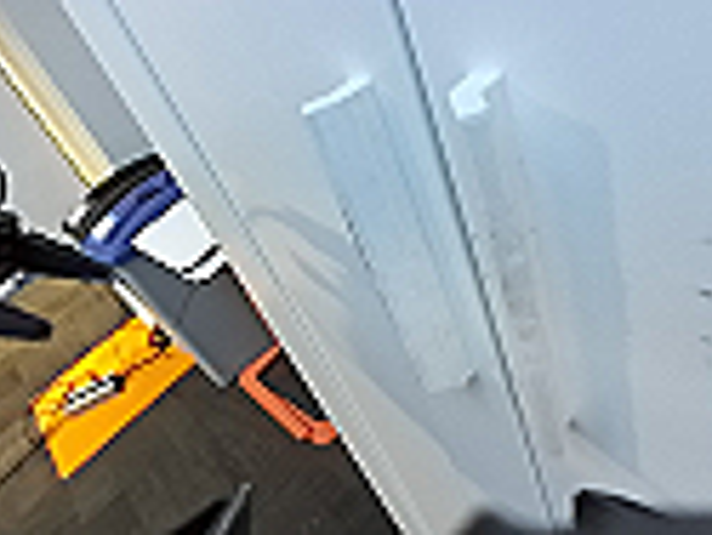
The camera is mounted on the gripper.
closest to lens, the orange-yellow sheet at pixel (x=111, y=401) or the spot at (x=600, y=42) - The spot at (x=600, y=42)
